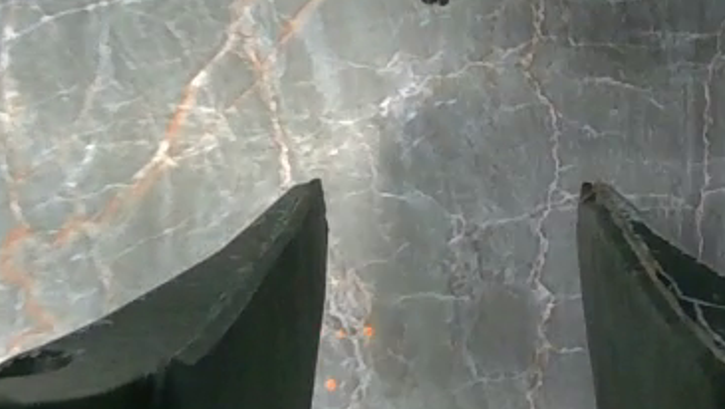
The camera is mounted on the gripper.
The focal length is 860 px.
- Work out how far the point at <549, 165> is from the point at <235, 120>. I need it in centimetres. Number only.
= 6.7
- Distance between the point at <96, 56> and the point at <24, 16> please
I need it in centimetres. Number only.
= 1.9
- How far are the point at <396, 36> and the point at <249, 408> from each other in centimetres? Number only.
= 9.6
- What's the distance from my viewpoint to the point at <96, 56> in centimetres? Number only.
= 19.1
